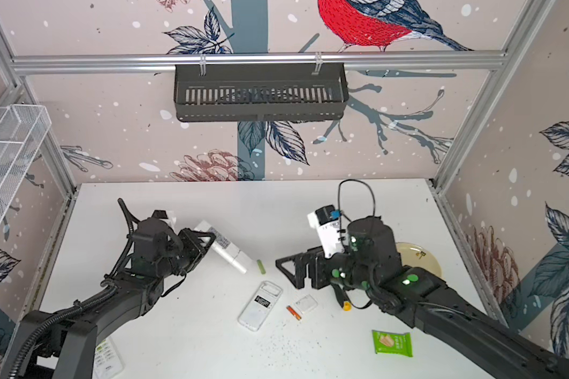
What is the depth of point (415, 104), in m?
1.06
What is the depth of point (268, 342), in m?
0.90
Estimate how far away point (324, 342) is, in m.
0.90
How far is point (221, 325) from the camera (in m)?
0.93
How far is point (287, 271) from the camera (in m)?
0.74
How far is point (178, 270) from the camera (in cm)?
79.3
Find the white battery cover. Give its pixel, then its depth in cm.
(306, 303), 98.1 cm
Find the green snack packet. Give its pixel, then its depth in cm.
(384, 342), 88.9 cm
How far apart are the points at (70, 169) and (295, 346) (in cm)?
86.0
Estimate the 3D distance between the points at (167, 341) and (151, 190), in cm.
53.2
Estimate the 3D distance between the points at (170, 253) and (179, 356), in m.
0.26
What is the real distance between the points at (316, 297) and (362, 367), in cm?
19.0
